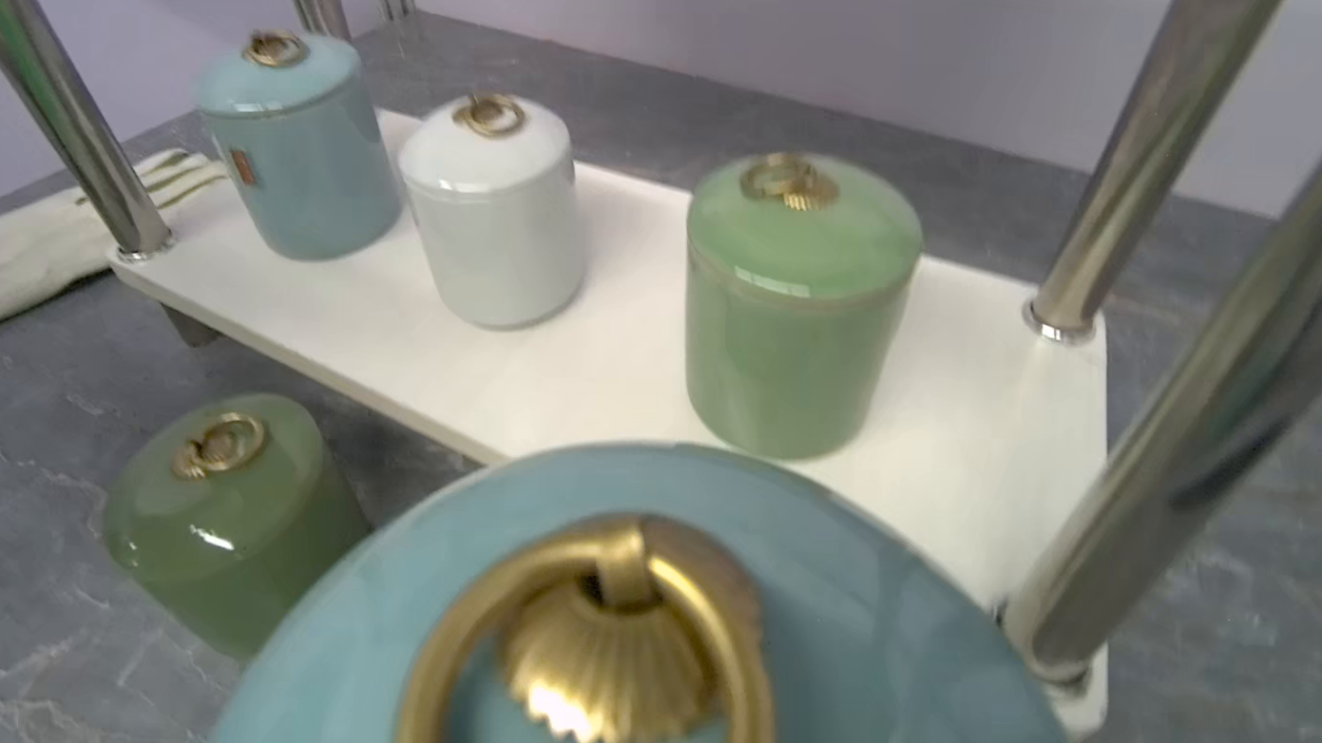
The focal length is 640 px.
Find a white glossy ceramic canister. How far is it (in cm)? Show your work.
Location: (484, 163)
Endpoints: (420, 234), (574, 186)
Apparent size = √((574 − 420)² + (234 − 186)²) = 161 px
Physical size ≈ 7.1 cm
Distance = focal length × physical size ÷ apparent size = 640 × 7.1 ÷ 161 = 28.2 cm
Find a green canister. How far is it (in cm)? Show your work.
Location: (807, 238)
Endpoints: (688, 273), (892, 336)
Apparent size = √((892 − 688)² + (336 − 273)²) = 214 px
Physical size ≈ 7.2 cm
Distance = focal length × physical size ÷ apparent size = 640 × 7.2 ÷ 214 = 21.5 cm
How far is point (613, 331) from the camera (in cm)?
31.1
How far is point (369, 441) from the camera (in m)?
0.349
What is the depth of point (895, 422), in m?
0.268
